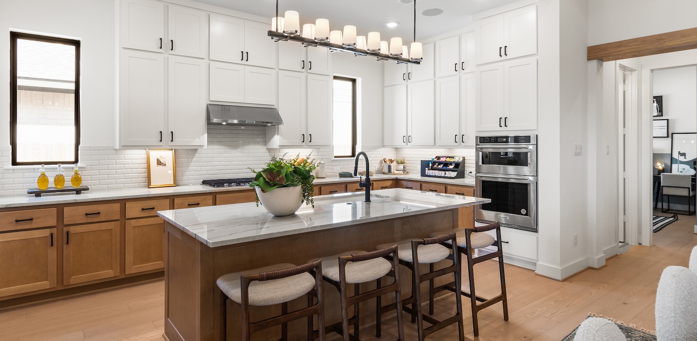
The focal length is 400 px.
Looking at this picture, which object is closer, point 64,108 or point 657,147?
point 64,108

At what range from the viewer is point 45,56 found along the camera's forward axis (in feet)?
13.3

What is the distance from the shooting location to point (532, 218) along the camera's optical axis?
178 inches

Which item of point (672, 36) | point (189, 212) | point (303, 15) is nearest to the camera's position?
point (189, 212)

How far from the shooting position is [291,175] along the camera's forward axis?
263 cm

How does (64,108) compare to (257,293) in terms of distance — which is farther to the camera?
(64,108)

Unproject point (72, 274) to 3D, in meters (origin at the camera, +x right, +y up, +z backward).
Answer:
(-2.60, -0.98, -3.64)

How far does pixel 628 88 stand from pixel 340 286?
5289 mm

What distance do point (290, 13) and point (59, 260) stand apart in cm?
307

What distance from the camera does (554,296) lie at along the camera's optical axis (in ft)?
12.4

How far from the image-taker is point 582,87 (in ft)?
15.0

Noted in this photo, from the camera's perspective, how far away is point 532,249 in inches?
179

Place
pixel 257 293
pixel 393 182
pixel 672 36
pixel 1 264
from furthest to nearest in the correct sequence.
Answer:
pixel 393 182
pixel 672 36
pixel 1 264
pixel 257 293

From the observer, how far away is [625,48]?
4357 millimetres

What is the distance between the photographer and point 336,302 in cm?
293

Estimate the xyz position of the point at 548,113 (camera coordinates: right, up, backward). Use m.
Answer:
(2.15, 0.61, -4.32)

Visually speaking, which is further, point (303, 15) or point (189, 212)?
point (303, 15)

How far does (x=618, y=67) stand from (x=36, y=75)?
6753 millimetres

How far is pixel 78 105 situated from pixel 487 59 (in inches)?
188

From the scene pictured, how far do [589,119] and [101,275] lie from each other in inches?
217

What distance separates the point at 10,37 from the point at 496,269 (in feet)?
18.6

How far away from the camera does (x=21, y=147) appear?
392 cm

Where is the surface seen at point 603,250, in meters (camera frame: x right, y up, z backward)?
(3.05, -0.97, -4.84)
